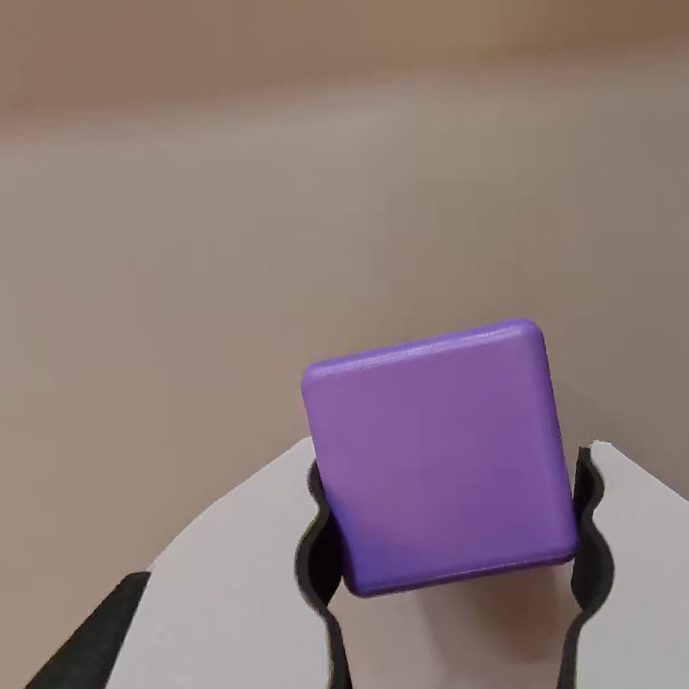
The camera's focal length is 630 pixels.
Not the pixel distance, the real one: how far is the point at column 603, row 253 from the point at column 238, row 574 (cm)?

~14.8 cm

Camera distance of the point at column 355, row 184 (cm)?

Around 20.9 cm.

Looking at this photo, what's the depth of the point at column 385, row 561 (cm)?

It's about 10.3 cm away.

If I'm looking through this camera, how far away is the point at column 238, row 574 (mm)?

The camera is 92 mm from the point at column 238, row 574.

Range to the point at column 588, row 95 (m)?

It's 0.197 m away.

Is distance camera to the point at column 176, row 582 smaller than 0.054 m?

No

